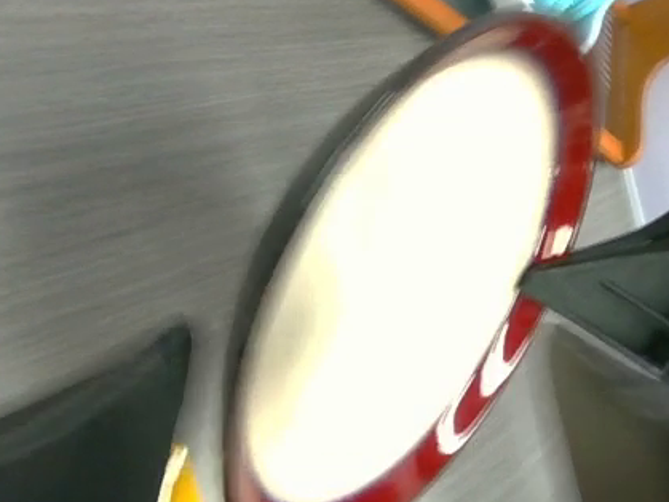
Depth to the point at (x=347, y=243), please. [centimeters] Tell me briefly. Roughly 17.6 cm.
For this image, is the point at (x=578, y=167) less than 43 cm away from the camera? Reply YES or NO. YES
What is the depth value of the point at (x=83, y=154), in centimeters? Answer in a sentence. I'd estimate 31.6 cm.
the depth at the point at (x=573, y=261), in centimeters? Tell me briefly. 28.3 cm.
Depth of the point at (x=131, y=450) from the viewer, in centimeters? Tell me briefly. Around 11.6 cm.
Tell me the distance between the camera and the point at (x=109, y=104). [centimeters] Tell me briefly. 32.6 cm or so.
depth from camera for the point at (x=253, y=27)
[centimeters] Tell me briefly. Approximately 38.3 cm.
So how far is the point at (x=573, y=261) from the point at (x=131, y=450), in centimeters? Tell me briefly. Estimated: 22.5 cm.
